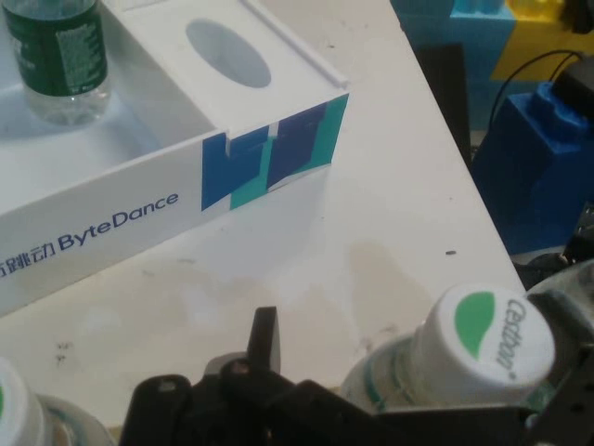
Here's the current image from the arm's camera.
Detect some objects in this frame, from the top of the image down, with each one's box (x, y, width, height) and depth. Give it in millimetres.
- plastic water bottle: [2, 0, 108, 125], 370 mm
- white cardboard box: [0, 0, 348, 315], 359 mm
- blue plastic block: [471, 83, 123, 171], 998 mm
- blue plastic block: [266, 104, 62, 84], 396 mm
- blue plastic block: [201, 126, 67, 84], 366 mm
- plastic water bottle: [341, 284, 214, 129], 140 mm
- plastic water bottle: [0, 358, 115, 88], 116 mm

